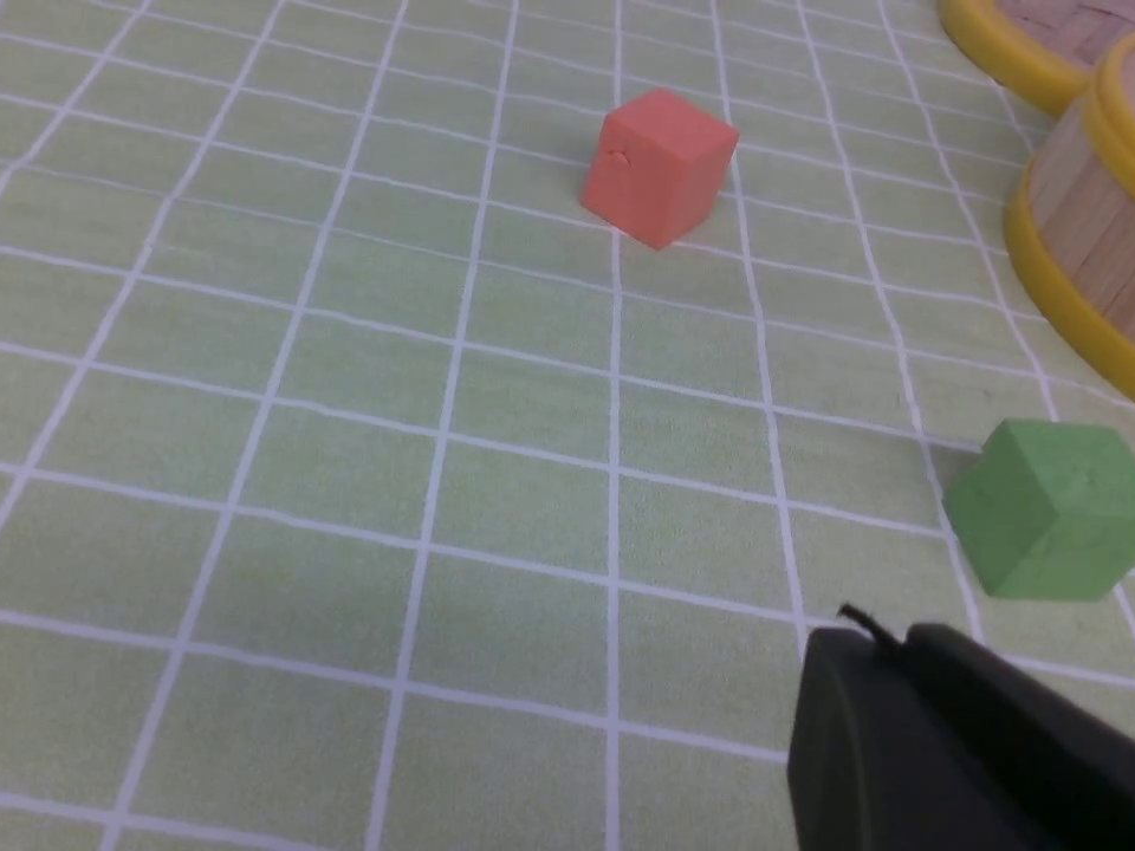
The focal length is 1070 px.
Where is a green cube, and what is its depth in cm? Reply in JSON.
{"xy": [1056, 510], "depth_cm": 26.4}
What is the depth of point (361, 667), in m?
0.234
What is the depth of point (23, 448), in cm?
26.0
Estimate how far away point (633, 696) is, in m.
0.242
